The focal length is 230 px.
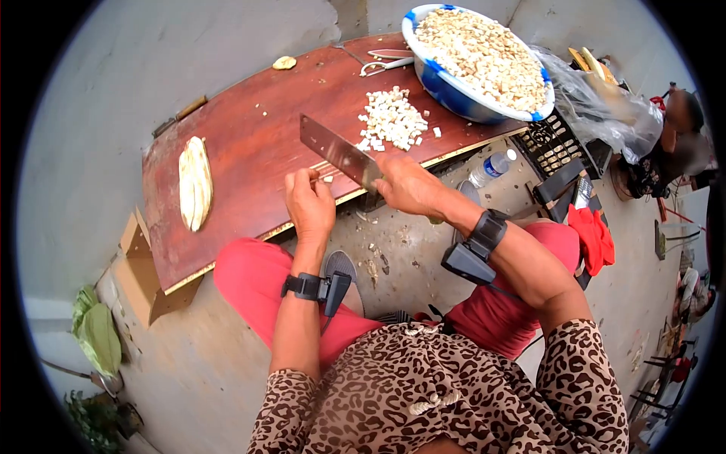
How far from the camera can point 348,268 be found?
632 mm

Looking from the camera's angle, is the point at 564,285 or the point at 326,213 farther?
the point at 326,213

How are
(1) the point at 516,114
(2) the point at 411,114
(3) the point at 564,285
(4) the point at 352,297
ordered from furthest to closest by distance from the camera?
(4) the point at 352,297 > (2) the point at 411,114 > (1) the point at 516,114 > (3) the point at 564,285

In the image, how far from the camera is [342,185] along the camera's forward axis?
410 millimetres

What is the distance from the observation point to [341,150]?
0.428 meters

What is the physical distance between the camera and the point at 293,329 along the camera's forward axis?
29.1 centimetres

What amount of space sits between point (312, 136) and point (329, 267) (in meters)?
0.379

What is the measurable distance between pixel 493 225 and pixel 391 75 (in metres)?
0.412

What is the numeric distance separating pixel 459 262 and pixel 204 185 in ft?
1.527

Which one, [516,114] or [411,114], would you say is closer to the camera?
[516,114]

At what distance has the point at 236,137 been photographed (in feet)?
1.313

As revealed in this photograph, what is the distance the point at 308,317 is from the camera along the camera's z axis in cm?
30.6

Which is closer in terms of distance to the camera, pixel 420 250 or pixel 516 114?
pixel 516 114

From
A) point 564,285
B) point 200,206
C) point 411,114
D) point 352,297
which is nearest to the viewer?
point 564,285

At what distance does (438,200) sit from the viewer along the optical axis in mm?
271

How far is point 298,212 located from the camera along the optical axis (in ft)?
1.053

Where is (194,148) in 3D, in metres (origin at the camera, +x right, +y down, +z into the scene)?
(-0.383, -0.186, 0.368)

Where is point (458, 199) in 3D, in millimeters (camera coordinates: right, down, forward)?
(107, -42, 270)

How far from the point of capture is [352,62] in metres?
0.432

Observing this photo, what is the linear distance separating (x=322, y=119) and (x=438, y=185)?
0.893 ft

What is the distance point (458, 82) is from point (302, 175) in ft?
0.977

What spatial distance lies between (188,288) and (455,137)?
35.58 inches

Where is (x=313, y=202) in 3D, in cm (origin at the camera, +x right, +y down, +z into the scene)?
(-8.2, -4.4, 32.0)
